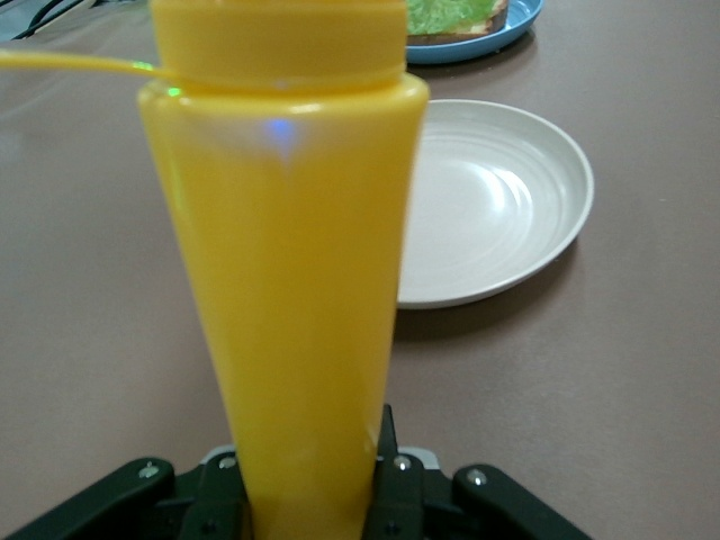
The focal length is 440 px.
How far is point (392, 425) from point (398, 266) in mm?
63

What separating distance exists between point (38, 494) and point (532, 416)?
235mm

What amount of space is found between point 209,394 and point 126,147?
0.319 meters

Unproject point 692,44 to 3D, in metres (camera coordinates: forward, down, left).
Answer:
(0.385, -0.202, -0.293)

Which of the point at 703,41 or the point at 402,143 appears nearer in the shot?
the point at 402,143

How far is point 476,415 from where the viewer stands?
197 millimetres

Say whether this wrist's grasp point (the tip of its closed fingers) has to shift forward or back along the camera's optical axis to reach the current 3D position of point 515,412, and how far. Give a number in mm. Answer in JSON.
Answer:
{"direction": "forward", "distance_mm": 31}

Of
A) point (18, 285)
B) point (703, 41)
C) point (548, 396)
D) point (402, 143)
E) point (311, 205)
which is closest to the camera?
point (311, 205)

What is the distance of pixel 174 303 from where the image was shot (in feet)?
0.908

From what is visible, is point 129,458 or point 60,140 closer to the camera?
point 129,458

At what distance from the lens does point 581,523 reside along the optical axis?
163 mm

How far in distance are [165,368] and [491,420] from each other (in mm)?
176

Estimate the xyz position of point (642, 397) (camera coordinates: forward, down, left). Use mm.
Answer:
(190, 56, -123)

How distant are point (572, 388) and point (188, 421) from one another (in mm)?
187

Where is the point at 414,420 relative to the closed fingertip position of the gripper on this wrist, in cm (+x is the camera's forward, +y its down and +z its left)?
(3.6, 0.9, -3.5)

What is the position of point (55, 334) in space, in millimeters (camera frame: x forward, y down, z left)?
(276, 40, 197)

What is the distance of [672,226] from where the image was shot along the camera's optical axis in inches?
9.88

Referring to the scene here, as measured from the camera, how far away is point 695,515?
159 mm

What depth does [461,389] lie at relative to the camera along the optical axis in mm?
206

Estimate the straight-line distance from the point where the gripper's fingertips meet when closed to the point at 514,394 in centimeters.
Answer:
8.9

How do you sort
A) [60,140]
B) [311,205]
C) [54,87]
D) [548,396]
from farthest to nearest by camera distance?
[54,87], [60,140], [548,396], [311,205]

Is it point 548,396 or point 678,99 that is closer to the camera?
point 548,396

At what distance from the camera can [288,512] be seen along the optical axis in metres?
0.099

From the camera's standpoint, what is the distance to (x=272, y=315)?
2.63 inches

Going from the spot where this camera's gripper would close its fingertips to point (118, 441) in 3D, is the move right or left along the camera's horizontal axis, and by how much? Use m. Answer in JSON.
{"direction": "left", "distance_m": 0.113}

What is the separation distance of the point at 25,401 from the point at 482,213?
0.290m

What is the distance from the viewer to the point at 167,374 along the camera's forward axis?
241 mm
